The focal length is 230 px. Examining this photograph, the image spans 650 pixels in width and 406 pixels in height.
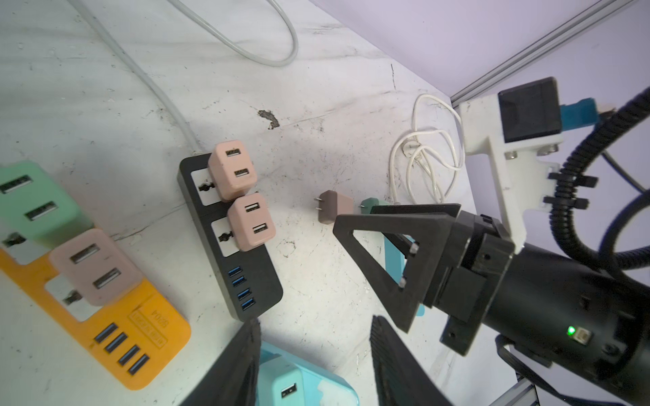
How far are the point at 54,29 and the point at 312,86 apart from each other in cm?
29.4

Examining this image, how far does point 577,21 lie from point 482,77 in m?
0.194

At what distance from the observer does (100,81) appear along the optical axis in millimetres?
224

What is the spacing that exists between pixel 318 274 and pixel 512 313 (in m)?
0.208

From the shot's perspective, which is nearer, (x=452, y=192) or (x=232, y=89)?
(x=232, y=89)

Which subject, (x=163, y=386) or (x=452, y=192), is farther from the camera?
(x=452, y=192)

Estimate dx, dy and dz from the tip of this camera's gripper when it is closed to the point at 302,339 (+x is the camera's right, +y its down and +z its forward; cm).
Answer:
(-2.0, 10.1, 17.3)

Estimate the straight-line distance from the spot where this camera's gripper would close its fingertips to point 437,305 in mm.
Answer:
76

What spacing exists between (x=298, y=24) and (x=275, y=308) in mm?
434

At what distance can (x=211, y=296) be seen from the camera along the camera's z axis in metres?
0.229

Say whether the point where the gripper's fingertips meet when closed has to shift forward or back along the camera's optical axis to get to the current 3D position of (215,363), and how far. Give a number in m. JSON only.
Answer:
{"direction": "back", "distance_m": 0.025}

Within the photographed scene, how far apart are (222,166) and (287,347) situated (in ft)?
0.645

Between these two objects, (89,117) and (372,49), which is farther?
(372,49)

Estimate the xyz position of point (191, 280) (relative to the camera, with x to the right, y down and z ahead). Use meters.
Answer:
(-0.126, 0.074, 0.223)

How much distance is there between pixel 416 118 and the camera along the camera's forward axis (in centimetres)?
56.0

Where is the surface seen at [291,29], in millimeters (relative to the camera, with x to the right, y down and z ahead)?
(-48, -270, 388)

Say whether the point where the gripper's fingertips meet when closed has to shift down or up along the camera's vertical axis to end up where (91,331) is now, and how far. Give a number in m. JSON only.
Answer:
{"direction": "down", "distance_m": 0.035}

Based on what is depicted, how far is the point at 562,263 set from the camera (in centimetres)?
13.1

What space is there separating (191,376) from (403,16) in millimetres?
681

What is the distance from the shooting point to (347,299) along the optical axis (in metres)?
0.316

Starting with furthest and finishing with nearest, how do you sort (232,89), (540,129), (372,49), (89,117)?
(372,49), (232,89), (89,117), (540,129)

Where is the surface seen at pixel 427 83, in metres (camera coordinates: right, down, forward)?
(0.303, -0.310, 0.648)

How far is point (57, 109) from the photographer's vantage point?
0.201 metres

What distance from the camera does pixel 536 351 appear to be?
5.02 inches

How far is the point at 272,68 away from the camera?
34.9cm

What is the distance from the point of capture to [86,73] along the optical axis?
22.0 centimetres

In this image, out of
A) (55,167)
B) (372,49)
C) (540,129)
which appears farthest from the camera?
(372,49)
